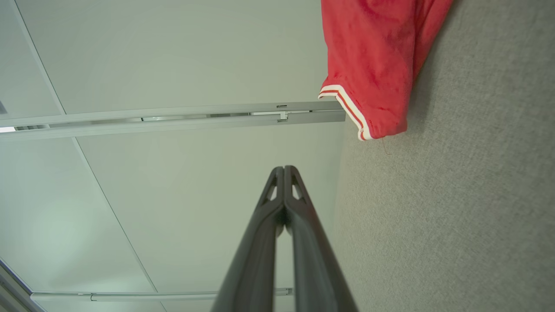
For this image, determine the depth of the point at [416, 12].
approximately 0.142 m
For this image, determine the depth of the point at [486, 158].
approximately 0.106 m
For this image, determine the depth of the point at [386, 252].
approximately 0.193 m
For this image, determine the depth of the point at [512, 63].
approximately 0.091 m
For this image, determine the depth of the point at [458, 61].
approximately 0.117 m
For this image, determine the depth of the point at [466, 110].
approximately 0.115 m
